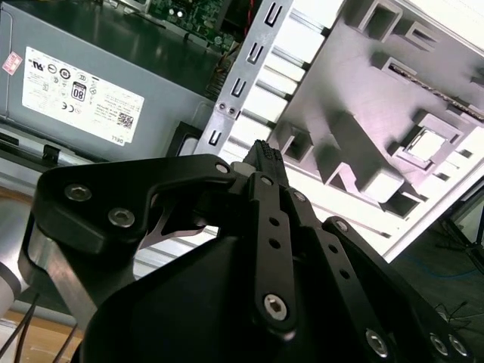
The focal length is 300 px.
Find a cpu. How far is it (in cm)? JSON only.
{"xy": [427, 144], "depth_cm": 36.2}
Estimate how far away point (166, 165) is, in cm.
10.3
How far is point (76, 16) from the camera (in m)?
0.213
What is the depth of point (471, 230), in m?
1.330
